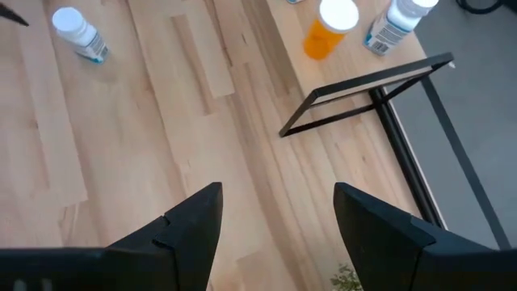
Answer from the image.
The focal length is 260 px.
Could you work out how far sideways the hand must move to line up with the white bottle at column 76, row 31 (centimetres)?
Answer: 26.9 cm to the left or so.
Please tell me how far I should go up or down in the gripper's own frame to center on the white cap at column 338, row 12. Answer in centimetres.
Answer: Move the gripper 9.3 cm up.
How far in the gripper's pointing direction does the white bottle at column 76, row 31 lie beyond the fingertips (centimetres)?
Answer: 31.1 cm in the pointing direction.
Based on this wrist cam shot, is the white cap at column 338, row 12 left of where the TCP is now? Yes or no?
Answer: no
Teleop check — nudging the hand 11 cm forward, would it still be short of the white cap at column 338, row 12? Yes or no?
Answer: yes
